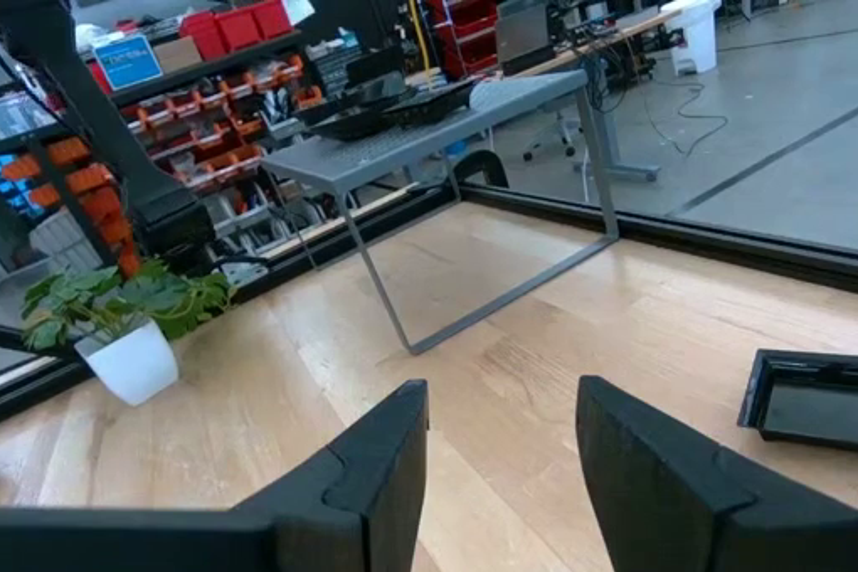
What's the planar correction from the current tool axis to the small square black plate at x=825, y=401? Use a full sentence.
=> The end effector points straight at the small square black plate at x=825, y=401 after shifting 17.6 centimetres right and 8.2 centimetres down.
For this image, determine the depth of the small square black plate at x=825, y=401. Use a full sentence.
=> Measured from the camera, the small square black plate at x=825, y=401 is 26.6 centimetres away.
